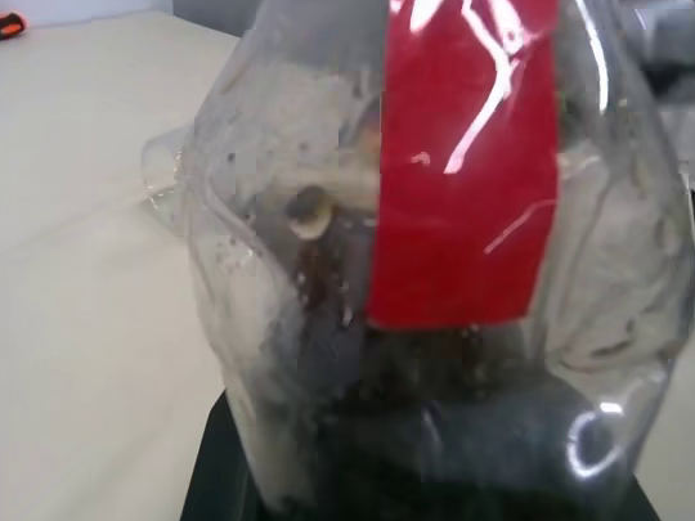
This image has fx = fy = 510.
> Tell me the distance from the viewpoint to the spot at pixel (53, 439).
Its depth is about 21.5 cm.
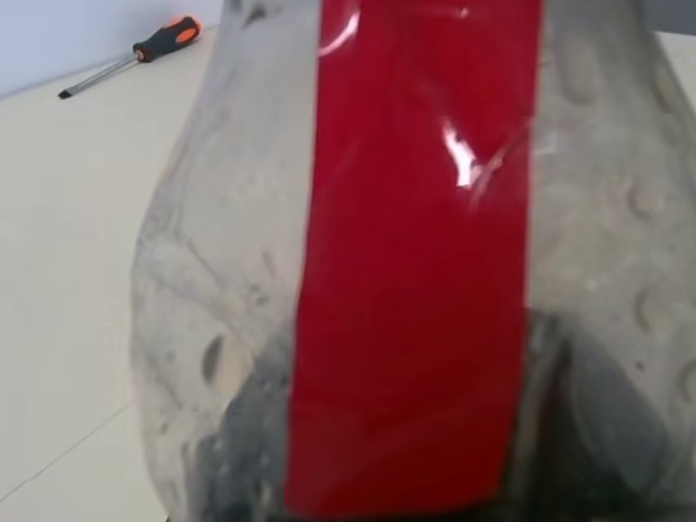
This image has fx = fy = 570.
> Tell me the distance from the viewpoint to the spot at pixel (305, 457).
Its depth is about 7.9 cm.
